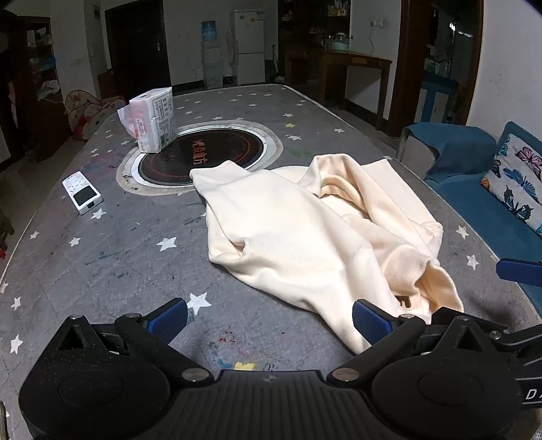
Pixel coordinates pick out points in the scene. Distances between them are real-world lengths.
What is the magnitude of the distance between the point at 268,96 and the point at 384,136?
1928 millimetres

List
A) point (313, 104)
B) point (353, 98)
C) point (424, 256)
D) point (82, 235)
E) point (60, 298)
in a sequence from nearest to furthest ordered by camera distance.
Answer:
point (424, 256)
point (60, 298)
point (82, 235)
point (313, 104)
point (353, 98)

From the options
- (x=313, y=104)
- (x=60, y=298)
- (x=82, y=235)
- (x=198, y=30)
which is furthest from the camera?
(x=198, y=30)

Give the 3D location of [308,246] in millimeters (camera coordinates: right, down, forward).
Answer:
(35, 24, 239)

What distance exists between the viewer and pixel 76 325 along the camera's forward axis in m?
0.071

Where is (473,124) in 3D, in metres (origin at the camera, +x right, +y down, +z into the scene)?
(1.436, -0.717, 1.320)

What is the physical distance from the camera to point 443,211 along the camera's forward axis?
0.316m

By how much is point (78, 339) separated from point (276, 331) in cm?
15.3

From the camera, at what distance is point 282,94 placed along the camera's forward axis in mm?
798

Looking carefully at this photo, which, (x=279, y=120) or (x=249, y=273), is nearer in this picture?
(x=249, y=273)

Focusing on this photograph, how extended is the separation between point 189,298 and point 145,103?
1.234 feet

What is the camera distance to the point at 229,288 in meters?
0.227

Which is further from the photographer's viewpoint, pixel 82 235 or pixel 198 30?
pixel 198 30

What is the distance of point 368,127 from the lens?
246.7 centimetres

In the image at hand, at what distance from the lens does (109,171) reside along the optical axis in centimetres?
42.5

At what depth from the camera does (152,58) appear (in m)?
3.543

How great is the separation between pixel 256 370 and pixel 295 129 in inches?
18.82

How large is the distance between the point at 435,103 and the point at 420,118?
35.8 centimetres

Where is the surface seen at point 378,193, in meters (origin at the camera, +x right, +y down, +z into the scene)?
(0.119, -0.030, 0.271)

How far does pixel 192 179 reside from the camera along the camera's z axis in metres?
0.383

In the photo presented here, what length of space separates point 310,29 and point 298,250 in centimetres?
463.3

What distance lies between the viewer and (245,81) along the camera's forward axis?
3.994m

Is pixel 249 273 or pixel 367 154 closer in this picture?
pixel 249 273
